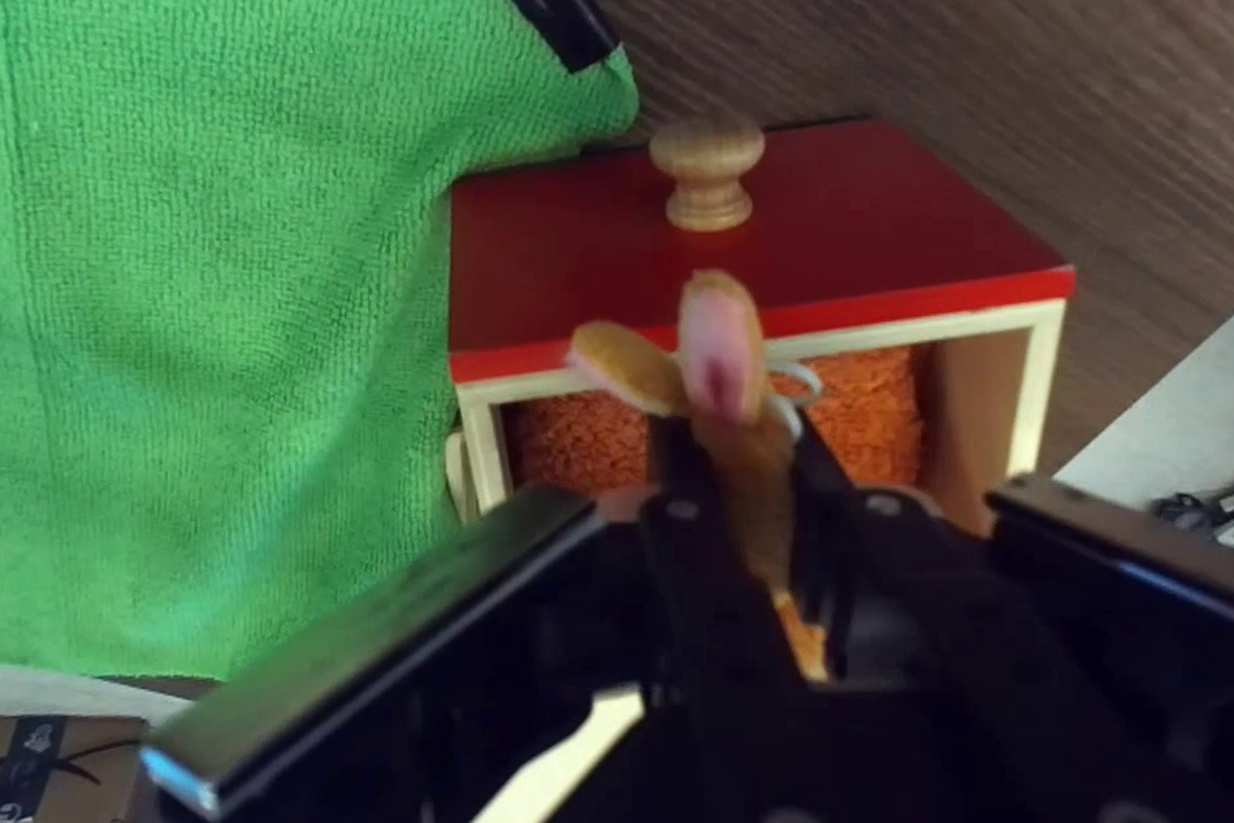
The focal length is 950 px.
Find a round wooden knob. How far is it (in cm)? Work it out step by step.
Pixel: (709, 148)
Edges: (706, 120), (706, 230)
Size in pixels = 230 - 120 = 110 px
True size ~ 2.2 cm
Depth = focal length * true size / size in pixels = 950 * 2.2 / 110 = 19.0 cm
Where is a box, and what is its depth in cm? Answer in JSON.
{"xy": [38, 772], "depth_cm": 147.6}
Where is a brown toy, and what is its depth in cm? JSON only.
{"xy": [702, 386], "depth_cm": 15.0}
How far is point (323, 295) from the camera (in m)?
0.263
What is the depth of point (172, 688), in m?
0.359
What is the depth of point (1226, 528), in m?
1.283
